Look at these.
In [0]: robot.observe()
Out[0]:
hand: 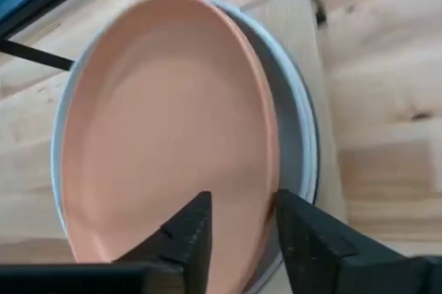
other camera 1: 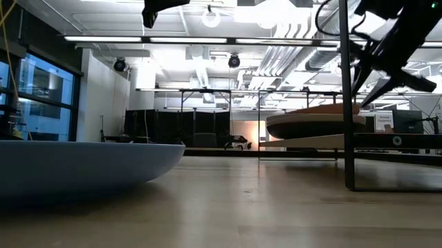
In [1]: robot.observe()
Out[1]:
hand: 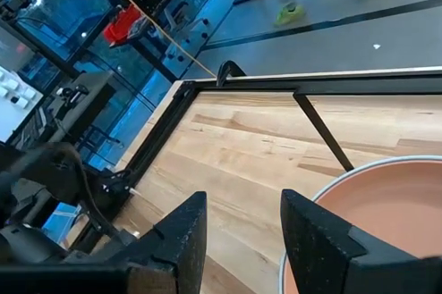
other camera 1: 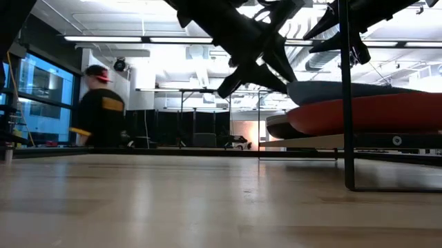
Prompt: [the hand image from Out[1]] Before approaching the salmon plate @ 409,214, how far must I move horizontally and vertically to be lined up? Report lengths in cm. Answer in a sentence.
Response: Before approaching the salmon plate @ 409,214, the arm must first move 13.9 centimeters to the right and 6.8 centimeters down.

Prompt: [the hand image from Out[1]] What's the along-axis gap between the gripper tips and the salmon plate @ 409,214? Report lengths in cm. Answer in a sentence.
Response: For the fingertips to be even with the salmon plate @ 409,214, the arm must advance 9.6 centimeters.

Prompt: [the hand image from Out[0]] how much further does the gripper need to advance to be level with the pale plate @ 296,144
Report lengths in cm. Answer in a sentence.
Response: Depth-wise, along the approach, the pale plate @ 296,144 lies in front of the fingers by 2.3 centimeters.

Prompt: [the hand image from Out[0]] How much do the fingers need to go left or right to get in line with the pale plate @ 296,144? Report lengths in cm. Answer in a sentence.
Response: The TCP must translate sideways to align with the pale plate @ 296,144, by 2.4 centimeters to the right.

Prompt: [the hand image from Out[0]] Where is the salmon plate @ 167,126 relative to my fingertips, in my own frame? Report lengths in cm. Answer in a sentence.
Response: Getting the fingertips onto the salmon plate @ 167,126 requires moving 4.2 centimeters to the left, 0.7 centimeters up and 8.1 centimeters forward.

